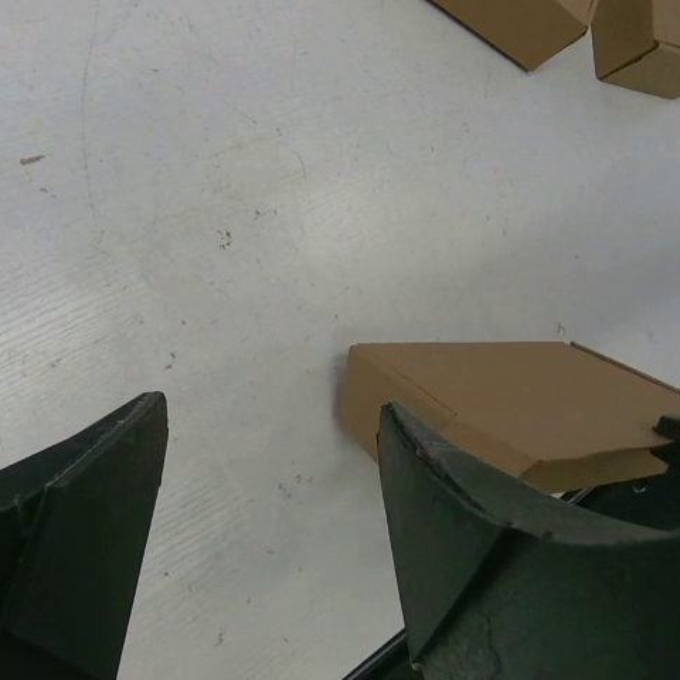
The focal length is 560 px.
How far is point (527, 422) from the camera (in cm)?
24.6
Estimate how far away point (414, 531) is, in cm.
10.3
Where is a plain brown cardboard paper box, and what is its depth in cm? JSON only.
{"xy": [554, 414], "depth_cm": 25.9}
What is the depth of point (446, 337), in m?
0.380
